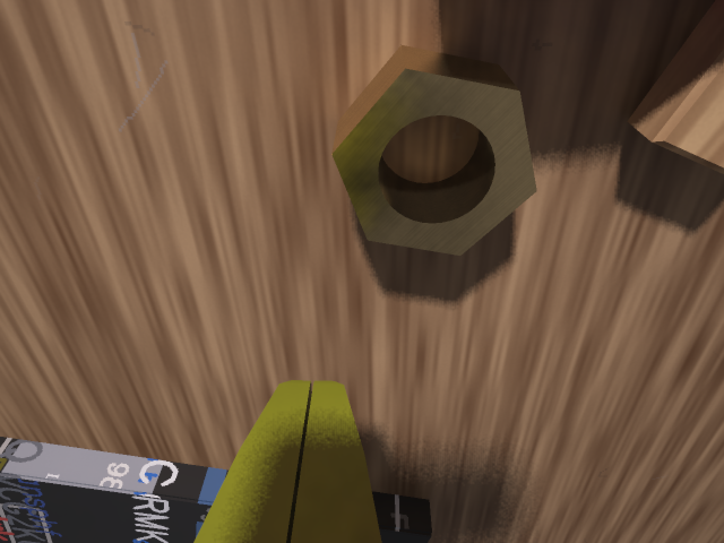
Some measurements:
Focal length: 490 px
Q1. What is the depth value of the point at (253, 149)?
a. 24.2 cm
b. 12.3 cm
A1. b. 12.3 cm

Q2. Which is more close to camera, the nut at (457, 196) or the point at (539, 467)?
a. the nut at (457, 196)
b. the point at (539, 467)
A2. a. the nut at (457, 196)

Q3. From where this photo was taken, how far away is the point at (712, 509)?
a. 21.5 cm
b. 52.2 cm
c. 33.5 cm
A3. a. 21.5 cm

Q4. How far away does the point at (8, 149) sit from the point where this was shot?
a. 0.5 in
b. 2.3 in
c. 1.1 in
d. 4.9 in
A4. d. 4.9 in

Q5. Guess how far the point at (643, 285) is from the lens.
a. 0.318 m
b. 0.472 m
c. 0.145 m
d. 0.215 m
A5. c. 0.145 m

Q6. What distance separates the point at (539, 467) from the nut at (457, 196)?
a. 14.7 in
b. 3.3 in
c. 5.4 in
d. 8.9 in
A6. c. 5.4 in

